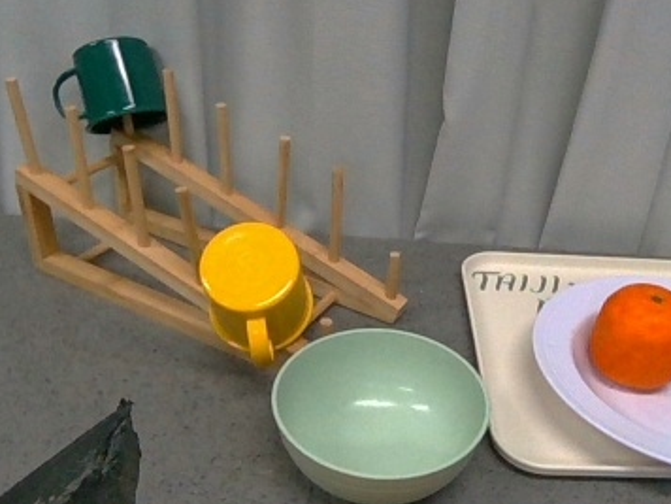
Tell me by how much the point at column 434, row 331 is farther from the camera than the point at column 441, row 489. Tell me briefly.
6.2 in, approximately.
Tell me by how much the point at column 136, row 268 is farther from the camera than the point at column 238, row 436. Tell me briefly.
7.2 in, approximately.
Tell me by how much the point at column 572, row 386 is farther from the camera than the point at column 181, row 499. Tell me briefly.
2.7 in, approximately.
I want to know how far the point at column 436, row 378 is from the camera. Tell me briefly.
Roughly 20.0 in from the viewpoint.
